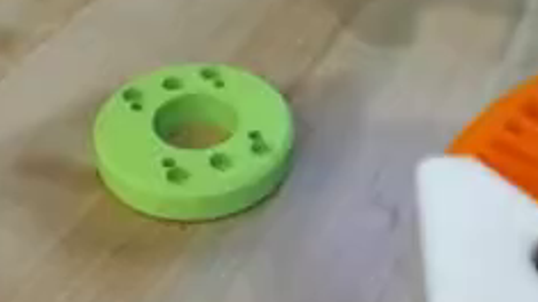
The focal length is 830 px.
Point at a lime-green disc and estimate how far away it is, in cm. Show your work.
Pixel: (193, 126)
Edges: (95, 142), (291, 142)
Size in the image = 291 - 95 = 196 px
Physical size ~ 8.4 cm
Distance from the camera = focal length * physical size / size in the image = 830 * 8.4 / 196 = 35.6 cm
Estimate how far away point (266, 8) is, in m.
0.484
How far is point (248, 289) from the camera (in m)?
0.329
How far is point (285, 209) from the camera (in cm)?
36.3
